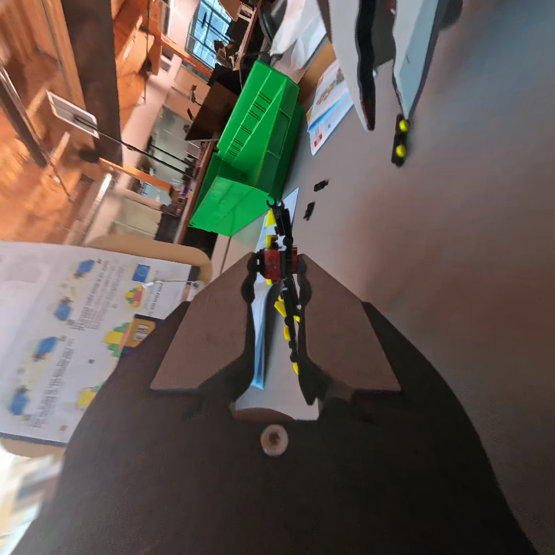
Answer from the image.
From the printed sheet at 75,330, how far is the grey table at 450,270? No need to be exact.
Answer:
0.48 meters
More than 0.21 meters between the camera and the printed sheet at 75,330?
Answer:
yes
camera to the grey table at 450,270 distance pls
No need to be exact.
Answer:
0.12 meters
Has the spot at pixel 466,183 got more than 0.08 meters of space between it and the camera?
Answer:
yes
between the spot at pixel 551,295 and the spot at pixel 373,407 which is further from camera
Answer:
the spot at pixel 551,295
